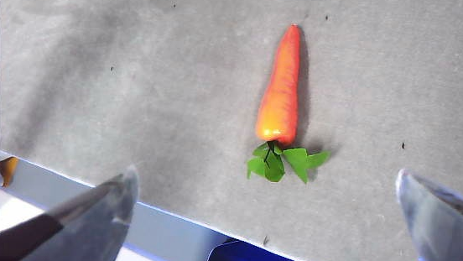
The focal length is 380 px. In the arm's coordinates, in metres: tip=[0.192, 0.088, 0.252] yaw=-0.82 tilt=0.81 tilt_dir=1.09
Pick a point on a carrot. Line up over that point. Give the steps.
Carrot: at (279, 88)
Going straight down, the gripper lands at: (356, 231)
Error right in the image ≈ -0.063 m
Error up in the image ≈ 0.138 m
Image right, in the arm's axes = (cos(yaw), sin(yaw)) = (cos(-0.82), sin(-0.82)) = (0.682, -0.731)
Image up, in the arm's axes = (-sin(yaw), cos(yaw)) = (0.731, 0.682)
Move = error right · image right + error up · image up = -0.063 · (0.682, -0.731) + 0.138 · (0.731, 0.682) = (0.058, 0.140) m
Target = tip + move = (0.192, 0.088) + (0.058, 0.140) = (0.250, 0.228) m
Length of the move = √(0.058² + 0.140²) = 0.152 m
Lined up before moving (within 0.02 m)? 0.152 ≥ 0.02, so no
